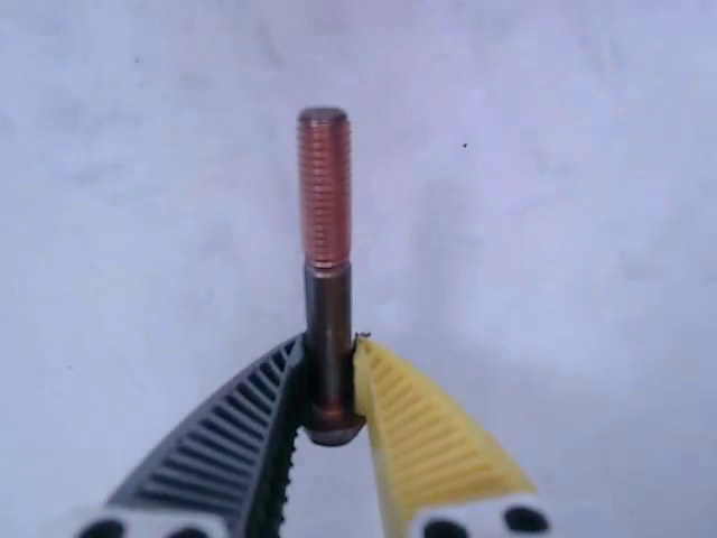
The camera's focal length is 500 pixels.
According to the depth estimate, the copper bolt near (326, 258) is 4.2 inches from the camera.
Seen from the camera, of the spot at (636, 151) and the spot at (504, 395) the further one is the spot at (504, 395).
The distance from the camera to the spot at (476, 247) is 5.8 inches.
